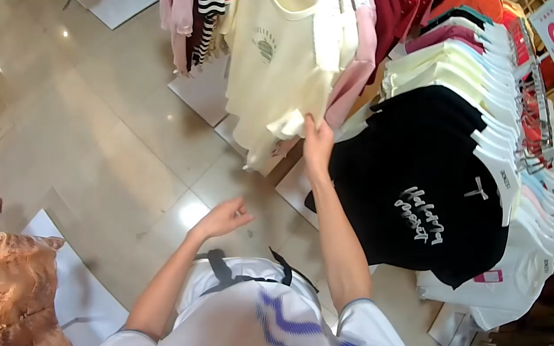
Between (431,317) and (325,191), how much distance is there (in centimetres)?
221.1

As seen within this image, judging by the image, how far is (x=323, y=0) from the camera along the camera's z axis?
38.7 centimetres

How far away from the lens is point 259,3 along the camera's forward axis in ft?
1.84

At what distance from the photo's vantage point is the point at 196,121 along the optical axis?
1564mm

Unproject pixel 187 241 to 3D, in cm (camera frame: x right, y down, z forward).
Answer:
(-16.3, 12.9, 47.5)

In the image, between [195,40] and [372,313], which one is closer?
[372,313]

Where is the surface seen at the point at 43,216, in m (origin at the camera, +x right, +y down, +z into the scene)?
(-1.348, 0.289, 1.137)

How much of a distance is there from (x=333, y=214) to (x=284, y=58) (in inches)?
12.70

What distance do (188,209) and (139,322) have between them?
1.07m

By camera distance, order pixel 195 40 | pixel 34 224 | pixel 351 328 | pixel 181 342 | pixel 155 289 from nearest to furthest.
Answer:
pixel 181 342, pixel 351 328, pixel 155 289, pixel 195 40, pixel 34 224

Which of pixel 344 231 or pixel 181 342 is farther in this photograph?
pixel 344 231

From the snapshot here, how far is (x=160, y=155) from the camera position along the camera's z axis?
1487 millimetres

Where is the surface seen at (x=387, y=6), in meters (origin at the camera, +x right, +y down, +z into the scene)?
(0.267, -0.368, 0.496)

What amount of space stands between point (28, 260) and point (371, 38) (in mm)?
967

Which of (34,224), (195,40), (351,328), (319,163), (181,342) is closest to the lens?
(181,342)

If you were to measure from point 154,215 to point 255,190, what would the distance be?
585 millimetres

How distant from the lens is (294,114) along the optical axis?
1.788ft

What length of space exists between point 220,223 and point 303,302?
0.706 ft

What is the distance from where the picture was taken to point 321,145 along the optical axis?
50.7cm

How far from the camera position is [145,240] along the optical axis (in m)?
1.32

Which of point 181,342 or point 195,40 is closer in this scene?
point 181,342

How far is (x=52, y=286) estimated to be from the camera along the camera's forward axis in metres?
0.56

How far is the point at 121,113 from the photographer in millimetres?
1434
